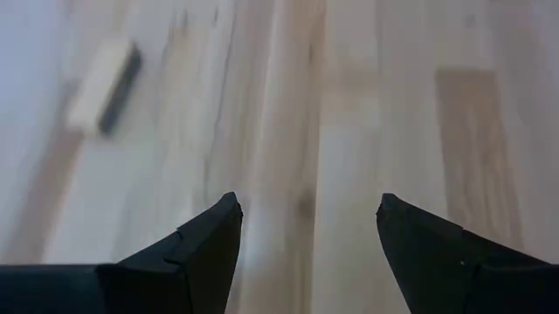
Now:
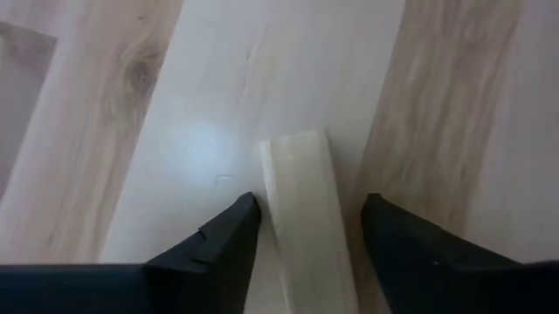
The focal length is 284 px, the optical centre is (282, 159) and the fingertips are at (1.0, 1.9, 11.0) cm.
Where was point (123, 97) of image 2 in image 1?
[297, 228]
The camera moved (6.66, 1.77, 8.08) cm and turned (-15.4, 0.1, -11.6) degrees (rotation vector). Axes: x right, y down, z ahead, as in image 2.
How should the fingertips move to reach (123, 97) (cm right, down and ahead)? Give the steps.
Match in image 1: (297, 228)
Lens distortion: small
With the camera's turn undone = (297, 228) rotated by (15.4, -0.1, 11.6) degrees = (290, 152)
Shift in x = 290 − 123 = 167 px
Pixels from centre = 290 − 282 = 8 px
Depth = (focal length × move right − pixels from centre × move ahead) ÷ shift = (284 × 6.66 − 8 × 8.08) ÷ 167 = (1891.44 − 64.64) ÷ 167 = 1826.8 ÷ 167 = 10.9 cm
Right of the camera = (x − centre x) × depth ÷ focal length = (123 − 282) × 10.9 ÷ 284 = -6.1 cm
Down from the camera = (y − centre y) × depth ÷ focal length = (97 − 159) × 10.9 ÷ 284 = -2.4 cm
From the fingertips = (right, down, depth) − fingertips = (-6.1, -2.4, 10.9) − (1.0, 1.9, 11.0) = (-7.1, -4.3, -0.1) cm
Between the fingers? no
